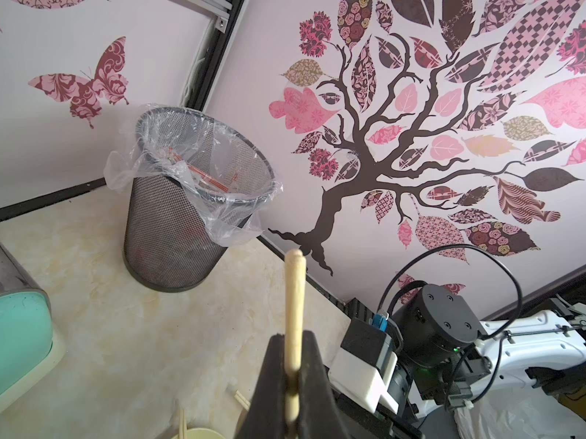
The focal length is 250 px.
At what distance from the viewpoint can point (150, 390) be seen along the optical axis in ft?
1.25

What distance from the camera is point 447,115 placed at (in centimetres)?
55.8

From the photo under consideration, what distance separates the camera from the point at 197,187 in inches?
12.70

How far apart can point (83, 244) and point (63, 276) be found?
2.70 inches

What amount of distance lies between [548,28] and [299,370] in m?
0.72

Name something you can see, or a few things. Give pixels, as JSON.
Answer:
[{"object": "lined mesh bin", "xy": [169, 236]}]

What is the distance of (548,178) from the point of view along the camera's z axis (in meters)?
0.55

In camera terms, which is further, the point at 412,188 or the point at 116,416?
the point at 412,188

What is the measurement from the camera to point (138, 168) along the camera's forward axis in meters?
0.31

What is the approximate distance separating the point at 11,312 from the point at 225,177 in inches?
14.60

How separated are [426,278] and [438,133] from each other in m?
0.38

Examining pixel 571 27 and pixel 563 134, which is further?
pixel 563 134

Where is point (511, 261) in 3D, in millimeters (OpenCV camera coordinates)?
(552, 98, 638)

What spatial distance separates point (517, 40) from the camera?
47.7 centimetres

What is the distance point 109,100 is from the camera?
50.8cm

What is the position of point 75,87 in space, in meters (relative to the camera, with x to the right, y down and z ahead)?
(-0.403, -0.228, 0.435)

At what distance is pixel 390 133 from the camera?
60.7cm

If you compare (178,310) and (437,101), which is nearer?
(178,310)
